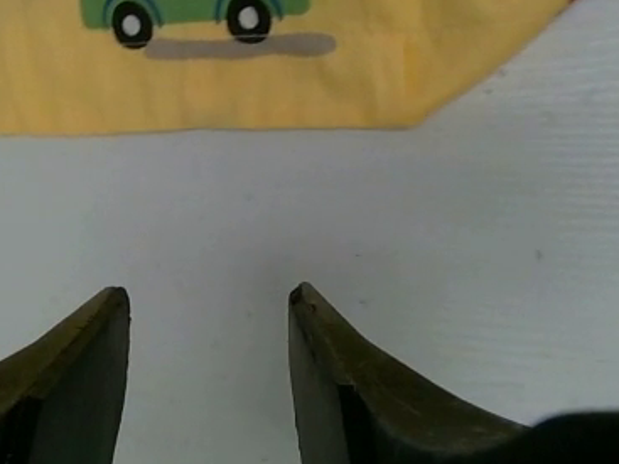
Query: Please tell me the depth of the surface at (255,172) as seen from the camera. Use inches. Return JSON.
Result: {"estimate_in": 9.4}
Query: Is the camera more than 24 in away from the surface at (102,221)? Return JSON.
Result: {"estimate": false}
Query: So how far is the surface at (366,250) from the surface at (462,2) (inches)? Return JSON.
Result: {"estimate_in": 3.4}
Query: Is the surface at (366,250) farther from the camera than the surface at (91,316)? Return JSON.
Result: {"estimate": true}
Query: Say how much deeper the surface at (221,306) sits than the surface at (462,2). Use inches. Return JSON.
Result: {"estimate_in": 2.3}
